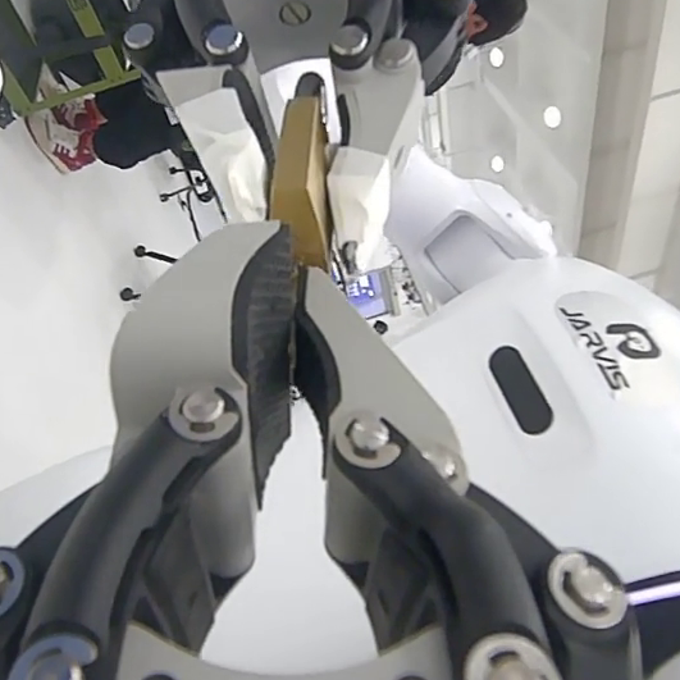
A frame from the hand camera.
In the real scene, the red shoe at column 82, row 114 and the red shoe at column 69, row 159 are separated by 17.8 centimeters, point to point.
